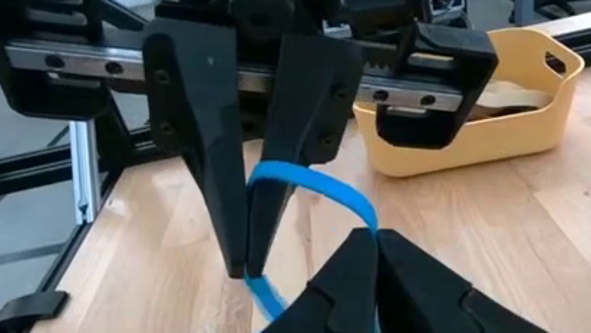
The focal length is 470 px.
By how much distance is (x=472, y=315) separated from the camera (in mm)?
64

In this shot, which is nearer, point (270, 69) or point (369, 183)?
point (270, 69)

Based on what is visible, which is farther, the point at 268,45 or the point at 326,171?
the point at 326,171

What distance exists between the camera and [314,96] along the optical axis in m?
0.15

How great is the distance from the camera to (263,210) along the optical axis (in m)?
0.14

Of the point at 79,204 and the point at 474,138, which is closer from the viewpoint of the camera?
the point at 474,138

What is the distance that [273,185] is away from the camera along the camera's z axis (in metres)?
0.14

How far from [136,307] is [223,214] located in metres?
0.28

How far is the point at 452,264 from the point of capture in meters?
0.33

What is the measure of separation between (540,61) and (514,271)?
249 millimetres

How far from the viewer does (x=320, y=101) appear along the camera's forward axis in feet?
0.51

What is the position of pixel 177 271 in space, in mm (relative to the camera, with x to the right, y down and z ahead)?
(-98, 88, 396)

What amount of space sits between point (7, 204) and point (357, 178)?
253.2 cm

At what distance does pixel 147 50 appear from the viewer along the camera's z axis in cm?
15.4

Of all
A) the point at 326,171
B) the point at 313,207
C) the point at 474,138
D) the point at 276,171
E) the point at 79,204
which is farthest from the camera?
the point at 79,204

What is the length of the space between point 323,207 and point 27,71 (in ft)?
0.93

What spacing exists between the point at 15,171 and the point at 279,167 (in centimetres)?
59.3

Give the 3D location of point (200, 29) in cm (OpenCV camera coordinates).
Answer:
(-3.1, -4.5, 15.4)

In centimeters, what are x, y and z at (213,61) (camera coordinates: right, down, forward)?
(-2.6, -3.4, 15.2)

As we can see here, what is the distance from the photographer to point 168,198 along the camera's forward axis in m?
0.50

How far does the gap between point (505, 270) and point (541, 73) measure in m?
0.24

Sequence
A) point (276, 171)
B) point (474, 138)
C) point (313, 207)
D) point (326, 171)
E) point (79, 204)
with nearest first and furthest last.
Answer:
point (276, 171), point (474, 138), point (313, 207), point (326, 171), point (79, 204)

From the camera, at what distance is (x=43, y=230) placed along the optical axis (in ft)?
7.06
